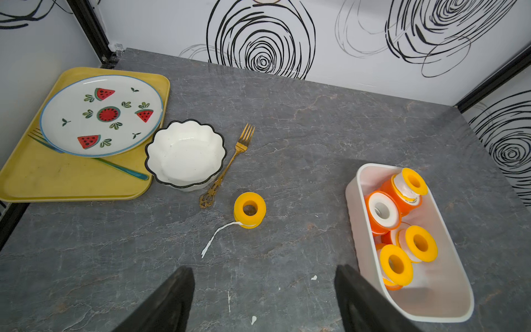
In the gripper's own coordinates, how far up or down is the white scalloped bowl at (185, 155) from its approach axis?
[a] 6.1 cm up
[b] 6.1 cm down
[b]
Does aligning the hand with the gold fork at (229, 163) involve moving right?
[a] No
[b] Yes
[a]
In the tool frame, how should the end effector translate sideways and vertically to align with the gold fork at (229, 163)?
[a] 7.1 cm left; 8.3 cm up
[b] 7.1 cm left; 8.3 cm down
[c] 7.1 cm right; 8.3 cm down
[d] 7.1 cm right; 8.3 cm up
[b]
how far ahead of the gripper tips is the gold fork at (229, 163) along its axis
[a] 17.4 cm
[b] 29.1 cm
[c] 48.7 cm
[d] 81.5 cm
[b]
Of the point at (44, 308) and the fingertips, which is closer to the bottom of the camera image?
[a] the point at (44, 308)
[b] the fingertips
[a]
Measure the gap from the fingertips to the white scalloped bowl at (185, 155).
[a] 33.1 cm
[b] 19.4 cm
[a]
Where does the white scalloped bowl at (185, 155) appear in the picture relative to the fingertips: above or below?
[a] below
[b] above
[b]
